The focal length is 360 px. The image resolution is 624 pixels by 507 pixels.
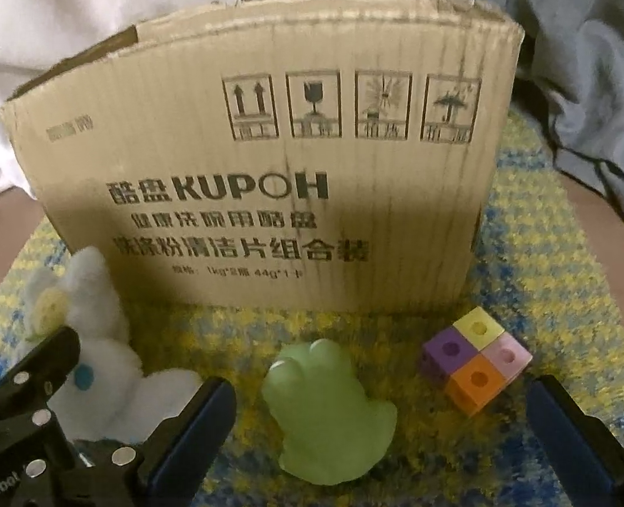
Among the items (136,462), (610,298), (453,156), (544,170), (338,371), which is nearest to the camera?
(136,462)

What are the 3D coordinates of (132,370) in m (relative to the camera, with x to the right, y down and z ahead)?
(-0.089, 0.053, 0.154)

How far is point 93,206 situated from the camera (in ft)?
0.515

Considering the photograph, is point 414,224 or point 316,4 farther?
point 316,4

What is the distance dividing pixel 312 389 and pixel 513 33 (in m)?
0.139

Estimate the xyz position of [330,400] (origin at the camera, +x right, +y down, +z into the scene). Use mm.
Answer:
(6, 56, 130)

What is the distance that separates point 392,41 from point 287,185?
65 mm

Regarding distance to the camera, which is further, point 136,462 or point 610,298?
point 610,298

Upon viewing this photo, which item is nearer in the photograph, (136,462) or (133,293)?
(136,462)

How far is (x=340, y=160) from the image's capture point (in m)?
0.122

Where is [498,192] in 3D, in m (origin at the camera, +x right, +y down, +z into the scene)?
(0.148, -0.052, 0.262)

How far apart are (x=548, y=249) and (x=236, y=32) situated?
230mm

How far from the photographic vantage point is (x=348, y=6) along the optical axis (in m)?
0.198

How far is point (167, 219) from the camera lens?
15.7 centimetres

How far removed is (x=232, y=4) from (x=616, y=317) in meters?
0.330

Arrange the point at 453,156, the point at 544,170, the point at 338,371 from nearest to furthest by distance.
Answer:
the point at 453,156, the point at 338,371, the point at 544,170

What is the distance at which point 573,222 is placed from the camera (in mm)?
229

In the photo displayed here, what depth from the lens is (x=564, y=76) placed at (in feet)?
0.808

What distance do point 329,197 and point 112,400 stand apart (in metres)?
0.132

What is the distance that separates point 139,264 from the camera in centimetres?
18.6

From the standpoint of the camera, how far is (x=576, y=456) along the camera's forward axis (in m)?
0.059

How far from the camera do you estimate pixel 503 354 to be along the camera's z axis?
14.7 cm
